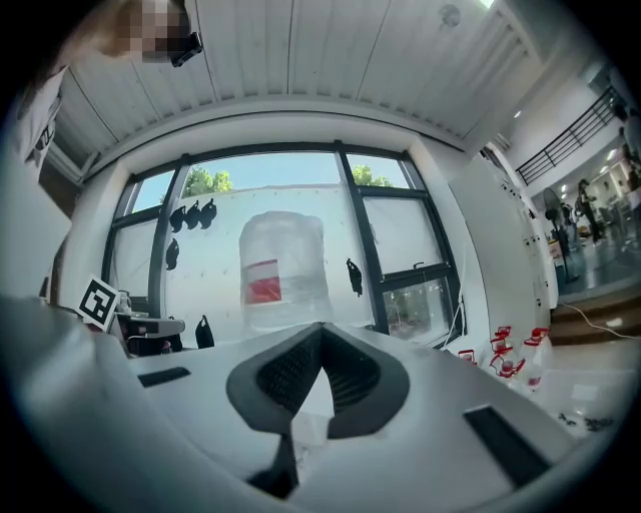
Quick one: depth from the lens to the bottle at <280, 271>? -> ~35.3cm
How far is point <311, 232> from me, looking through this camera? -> ~42.6cm
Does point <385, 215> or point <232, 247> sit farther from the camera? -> Point <385, 215>
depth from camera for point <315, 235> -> ~43.5cm
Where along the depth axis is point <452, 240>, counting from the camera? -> ~122.8cm
